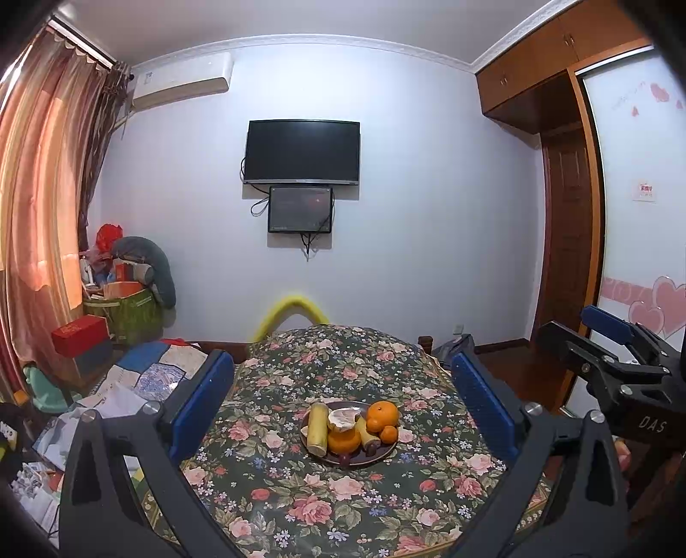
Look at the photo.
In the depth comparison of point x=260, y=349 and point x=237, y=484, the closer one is point x=237, y=484.
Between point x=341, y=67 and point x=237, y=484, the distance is 2.192 metres.
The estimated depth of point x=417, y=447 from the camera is 0.415 metres.
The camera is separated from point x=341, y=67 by 1.472 metres.
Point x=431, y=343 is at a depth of 1.186 metres.
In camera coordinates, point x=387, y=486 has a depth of 0.323 metres.
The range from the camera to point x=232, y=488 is 0.281 metres.
